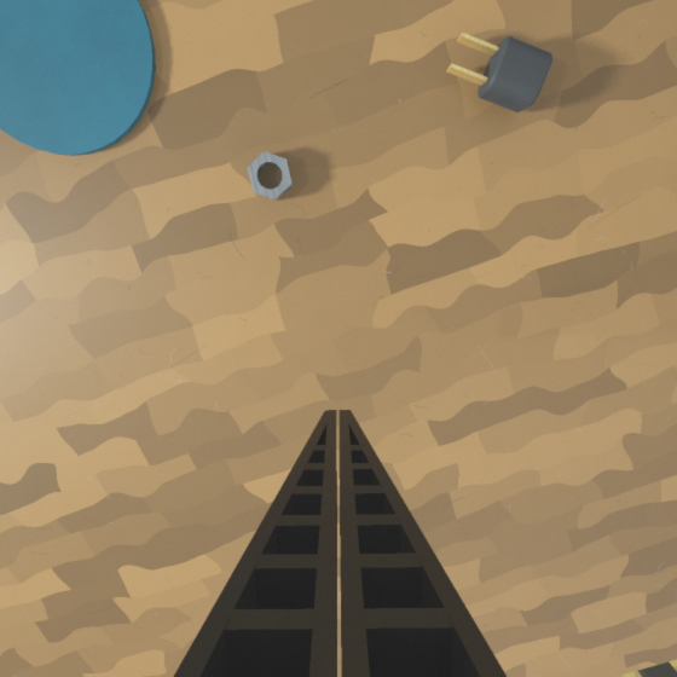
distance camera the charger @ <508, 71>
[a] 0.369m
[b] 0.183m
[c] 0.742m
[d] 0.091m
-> [b] 0.183m
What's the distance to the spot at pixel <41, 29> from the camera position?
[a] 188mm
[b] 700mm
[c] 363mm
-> [a] 188mm
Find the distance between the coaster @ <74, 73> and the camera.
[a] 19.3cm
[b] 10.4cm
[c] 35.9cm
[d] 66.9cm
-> [a] 19.3cm
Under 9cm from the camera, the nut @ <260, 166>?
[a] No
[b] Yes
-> [a] No
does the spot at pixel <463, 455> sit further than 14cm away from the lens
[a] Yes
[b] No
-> [a] Yes
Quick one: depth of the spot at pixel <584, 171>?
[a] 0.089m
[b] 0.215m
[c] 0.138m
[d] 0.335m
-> [b] 0.215m
